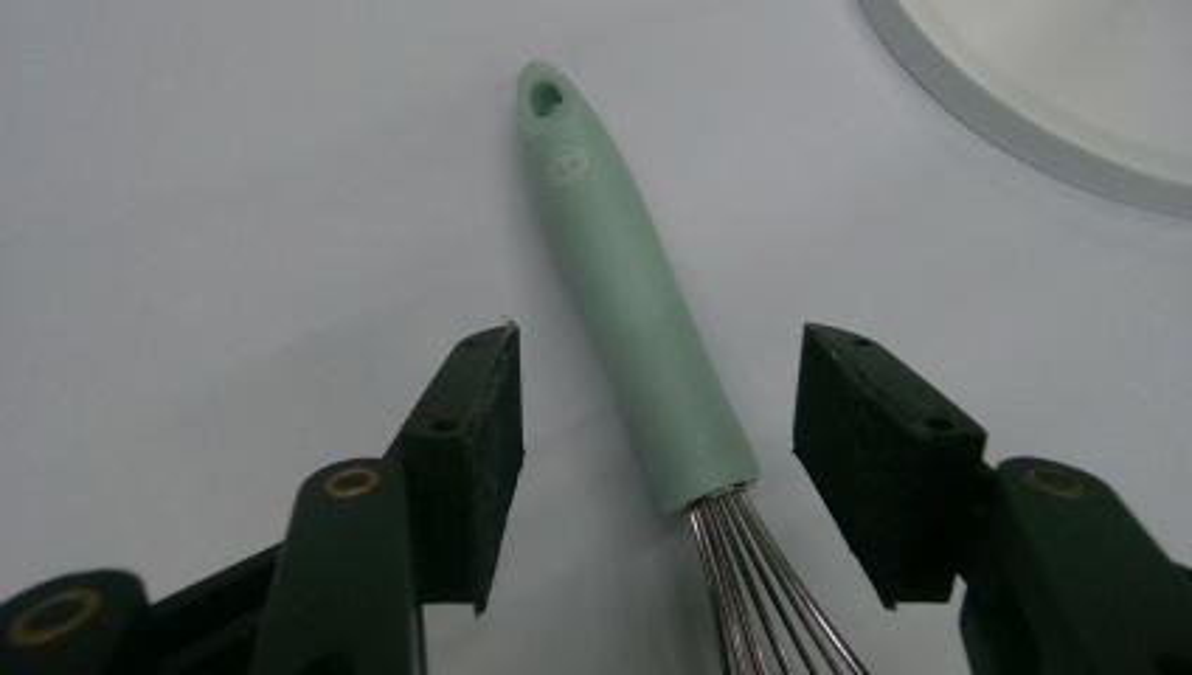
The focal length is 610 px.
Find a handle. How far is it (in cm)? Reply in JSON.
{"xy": [690, 434], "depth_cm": 12.2}
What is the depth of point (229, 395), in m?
0.148
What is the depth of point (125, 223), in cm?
16.3
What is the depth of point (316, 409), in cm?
14.7
